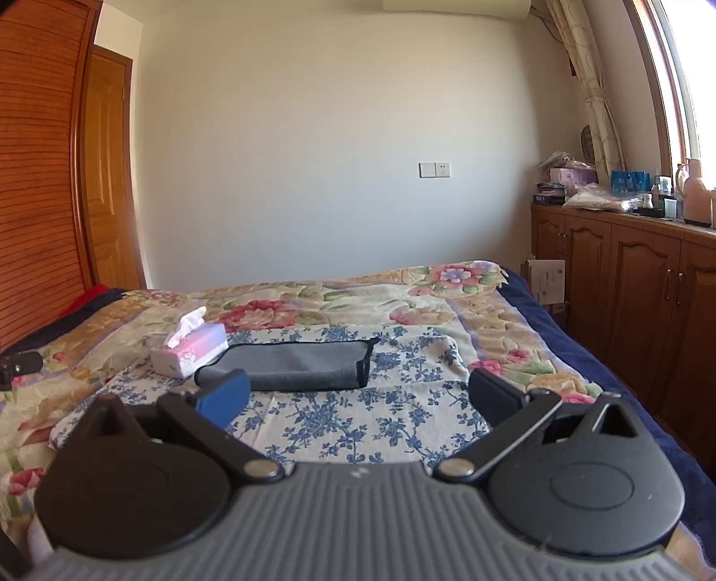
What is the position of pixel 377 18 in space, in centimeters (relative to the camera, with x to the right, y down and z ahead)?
(10.0, -160.3, 143.9)

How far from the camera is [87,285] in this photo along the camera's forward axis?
3.003ft

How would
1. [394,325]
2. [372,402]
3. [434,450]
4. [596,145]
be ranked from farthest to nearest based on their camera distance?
[596,145] → [394,325] → [372,402] → [434,450]

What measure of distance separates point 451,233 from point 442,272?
79.2 centimetres

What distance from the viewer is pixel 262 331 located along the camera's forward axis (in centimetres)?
72.4

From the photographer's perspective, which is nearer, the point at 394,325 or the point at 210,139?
the point at 394,325

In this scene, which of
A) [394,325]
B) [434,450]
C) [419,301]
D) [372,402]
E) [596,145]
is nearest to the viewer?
[434,450]

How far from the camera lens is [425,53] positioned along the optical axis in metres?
1.496

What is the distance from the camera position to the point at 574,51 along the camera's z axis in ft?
3.661

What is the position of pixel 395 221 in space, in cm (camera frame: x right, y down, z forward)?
(19.4, -39.5, 178.7)

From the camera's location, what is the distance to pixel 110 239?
5.087ft

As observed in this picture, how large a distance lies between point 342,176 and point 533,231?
113.3 centimetres

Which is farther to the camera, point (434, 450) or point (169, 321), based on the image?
point (169, 321)

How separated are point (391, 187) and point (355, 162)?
241 millimetres

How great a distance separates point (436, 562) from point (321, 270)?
187.3cm

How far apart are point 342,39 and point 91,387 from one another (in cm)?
198.3

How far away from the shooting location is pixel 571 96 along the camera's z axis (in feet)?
4.811

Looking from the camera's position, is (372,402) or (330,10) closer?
(372,402)

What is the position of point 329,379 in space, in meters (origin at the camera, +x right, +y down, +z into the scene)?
(-0.046, 0.126, 0.473)

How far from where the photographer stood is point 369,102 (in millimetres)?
1603

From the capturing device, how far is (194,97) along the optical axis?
1594mm

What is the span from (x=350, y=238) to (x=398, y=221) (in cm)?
28.7

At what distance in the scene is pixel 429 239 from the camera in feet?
5.914
